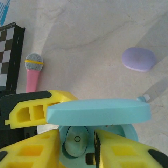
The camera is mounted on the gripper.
1. Checking: how far is the teal earbud at (76, 143) from my camera right now, in inches? Leave out the unit.
3.6
2. Is the camera more than 20 inches away from the table at (80, 42)? (Y/N)
N
3. Can you measure the table at (80, 42) to the pink toy microphone at (33, 75), in inches? Leave out the unit.
6.2
4. Distance between the teal earbud at (76, 143) and the loose bud at (143, 97) please
I need it in inches. Leave out the unit.
8.0
5. I'd like the distance from the camera to the open lid at (98, 111). I need it in inches. Leave out the unit.
2.5
6. distance camera the pink toy microphone at (33, 75)
I need it in inches. Leave out the unit.
15.0
7. Guess how far the lavender case at (139, 59) is from the lens. I need it in inches. Leave out the unit.
10.1
8. Based on this photo, what's the distance between the open lid at (98, 111) and the lavender case at (139, 59), in inches? Leave out the unit.
8.7
